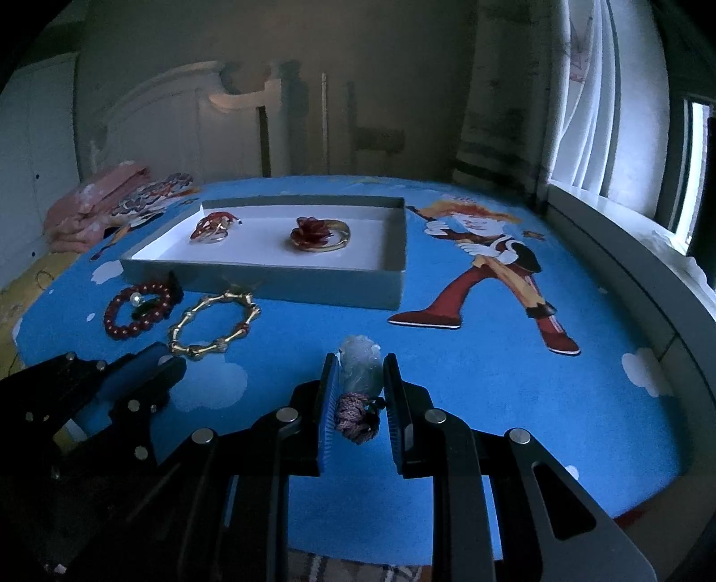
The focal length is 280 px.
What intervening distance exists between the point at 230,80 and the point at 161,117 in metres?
0.419

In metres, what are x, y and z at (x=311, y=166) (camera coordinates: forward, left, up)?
(0.978, 0.191, 0.501)

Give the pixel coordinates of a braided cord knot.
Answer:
(353,416)

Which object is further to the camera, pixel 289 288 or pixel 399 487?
pixel 289 288

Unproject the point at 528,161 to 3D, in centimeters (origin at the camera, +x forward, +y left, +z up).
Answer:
(43.7, -34.1, 27.3)

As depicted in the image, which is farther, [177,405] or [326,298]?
[326,298]

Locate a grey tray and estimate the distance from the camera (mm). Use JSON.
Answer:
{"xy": [268, 279], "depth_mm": 195}

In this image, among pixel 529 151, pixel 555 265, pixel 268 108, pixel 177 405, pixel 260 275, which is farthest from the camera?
pixel 268 108

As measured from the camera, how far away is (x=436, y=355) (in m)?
0.164

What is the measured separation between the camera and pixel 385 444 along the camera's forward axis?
0.388 feet

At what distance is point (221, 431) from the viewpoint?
11.8cm

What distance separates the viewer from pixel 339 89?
2.610 feet

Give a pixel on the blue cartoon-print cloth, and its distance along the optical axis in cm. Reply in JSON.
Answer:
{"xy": [492, 313], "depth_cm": 19.5}

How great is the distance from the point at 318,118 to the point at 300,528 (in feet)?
3.606

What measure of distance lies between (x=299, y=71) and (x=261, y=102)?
7.44 inches

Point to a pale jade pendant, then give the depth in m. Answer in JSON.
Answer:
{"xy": [358, 365], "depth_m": 0.116}

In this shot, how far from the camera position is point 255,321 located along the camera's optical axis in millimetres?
189

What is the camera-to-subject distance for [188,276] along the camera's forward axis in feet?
0.671

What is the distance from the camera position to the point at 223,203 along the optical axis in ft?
1.126

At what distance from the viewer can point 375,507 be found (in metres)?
0.093

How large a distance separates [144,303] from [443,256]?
29.1 centimetres

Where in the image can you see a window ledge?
(635, 268)

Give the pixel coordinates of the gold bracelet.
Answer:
(215,324)
